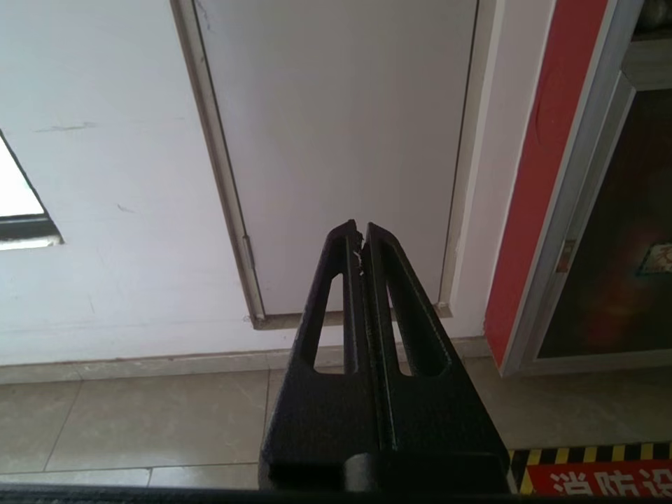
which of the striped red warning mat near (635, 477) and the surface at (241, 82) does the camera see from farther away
the striped red warning mat near (635, 477)
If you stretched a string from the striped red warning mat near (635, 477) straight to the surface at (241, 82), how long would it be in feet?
4.3 feet
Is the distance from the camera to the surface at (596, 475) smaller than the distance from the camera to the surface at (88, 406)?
yep
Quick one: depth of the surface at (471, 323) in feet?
4.4 feet
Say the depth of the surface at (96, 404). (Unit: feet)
4.6 feet
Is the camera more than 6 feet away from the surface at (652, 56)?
nope
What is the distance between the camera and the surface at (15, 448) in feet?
4.3 feet
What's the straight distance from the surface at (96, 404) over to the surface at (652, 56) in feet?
5.2 feet
